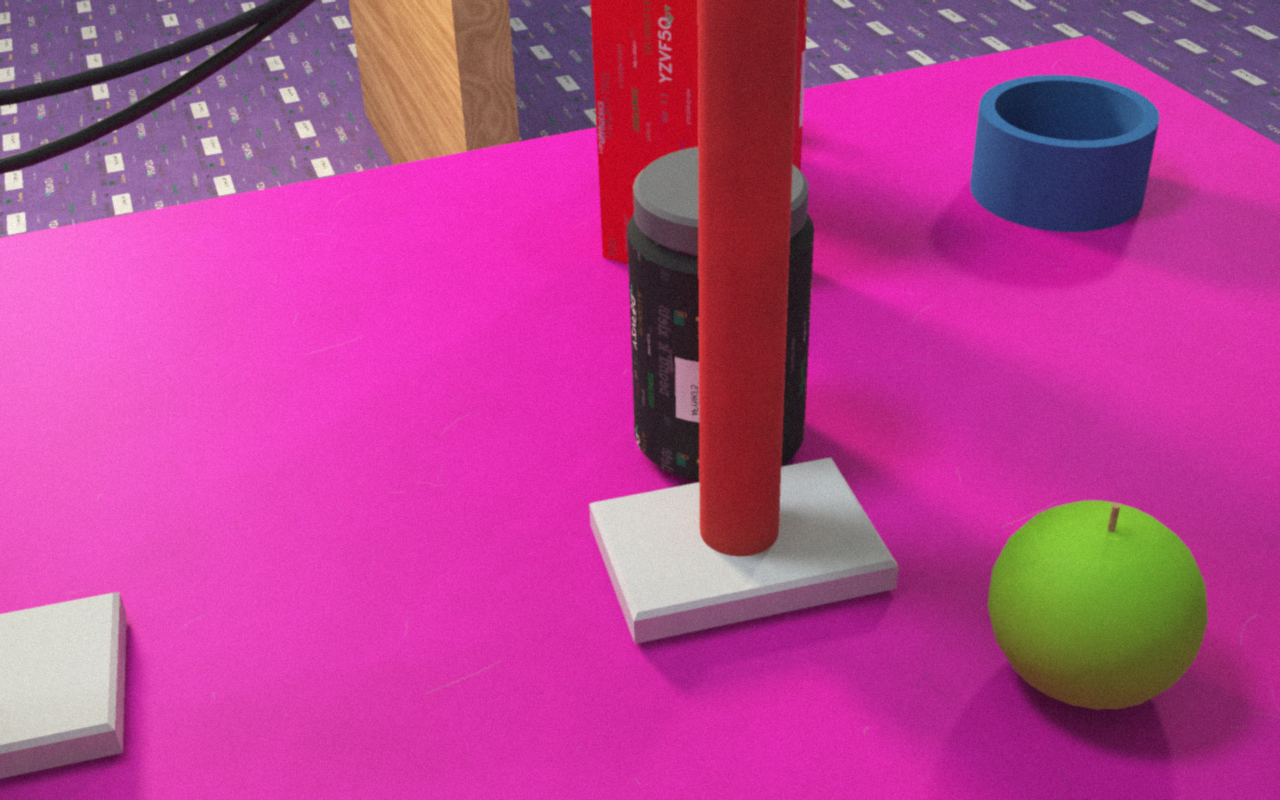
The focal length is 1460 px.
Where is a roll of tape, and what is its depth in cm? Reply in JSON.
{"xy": [1060, 168], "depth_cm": 74.0}
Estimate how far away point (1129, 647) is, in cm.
45.4
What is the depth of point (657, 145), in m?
0.695
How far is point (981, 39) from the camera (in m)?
2.722
